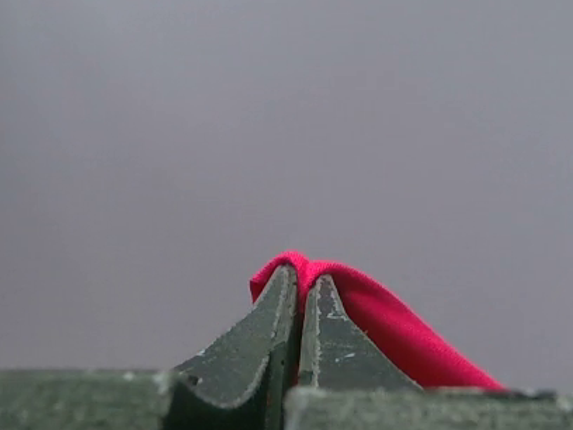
Question: From this vantage point, how far off is the point at (240, 27)?
Answer: Approx. 75.1 cm.

Question: Of the point at (274, 377) and the point at (341, 100), which lies nearer to the camera?
Answer: The point at (274, 377).

Question: So how far away from us is the point at (393, 122) in this picture?
Answer: Approx. 83.0 cm.

Question: Camera distance of the point at (97, 343)?
Answer: Approx. 82.0 cm.

